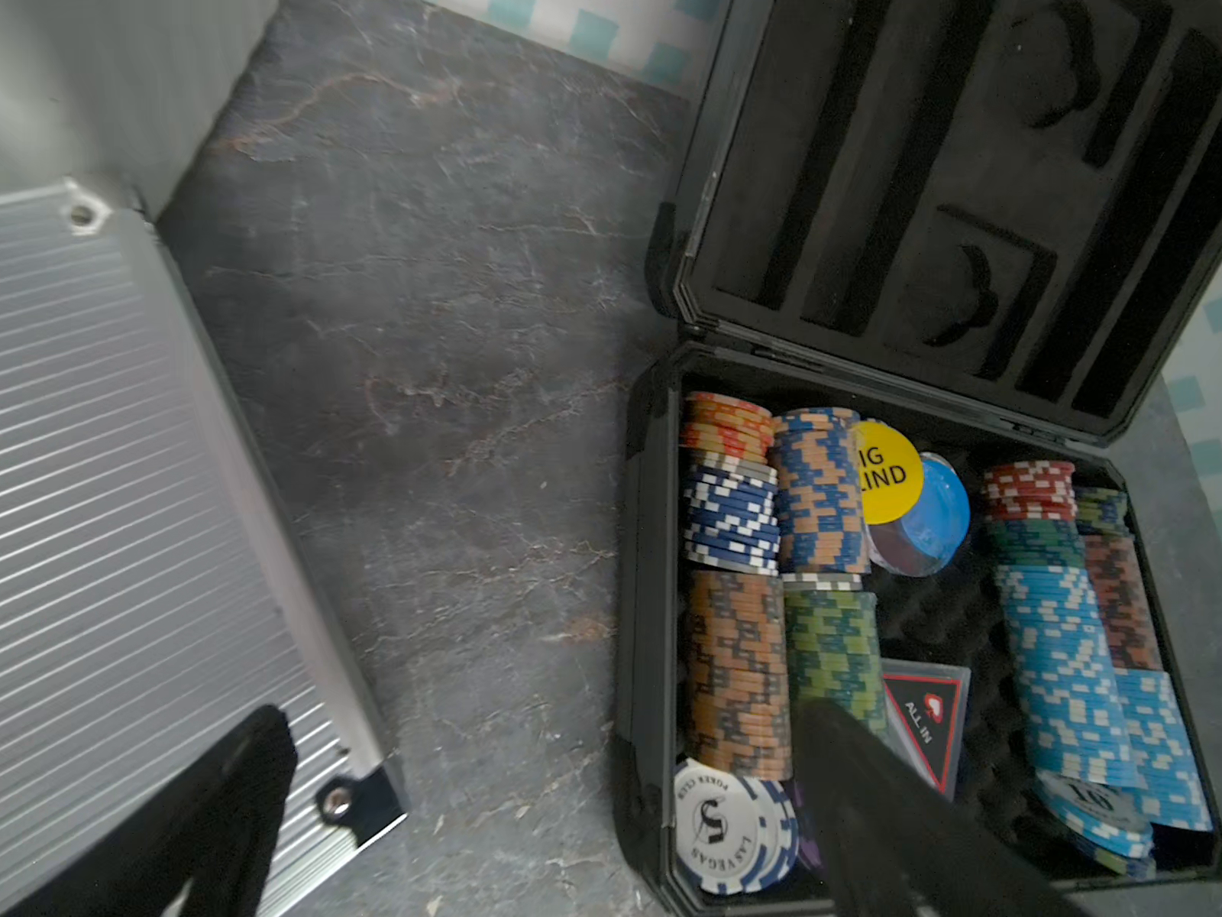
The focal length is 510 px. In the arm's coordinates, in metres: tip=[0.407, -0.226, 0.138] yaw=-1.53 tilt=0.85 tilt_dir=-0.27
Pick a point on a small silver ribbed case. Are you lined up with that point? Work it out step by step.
Small silver ribbed case: pixel (10, 491)
Where the gripper would land if lowered vertically: (439, 680)
Offset right in the picture: about -0.123 m
Offset up in the picture: about 0.049 m
Picture right, in the arm's axes = (cos(yaw), sin(yaw)) = (cos(-1.53), sin(-1.53)) = (0.041, -0.999)
Picture up, in the arm's axes = (-sin(yaw), cos(yaw)) = (0.999, 0.041)
Move = offset right * picture right + offset up * picture up = -0.123 * (0.041, -0.999) + 0.049 * (0.999, 0.041) = (0.044, 0.125) m
Target = tip + move = (0.407, -0.226) + (0.044, 0.125) = (0.451, -0.101) m
Distance to move = sqrt(0.044^2 + 0.125^2) = 0.133 m
Lined up (within 0.02 m)? 0.133 >= 0.02, so no
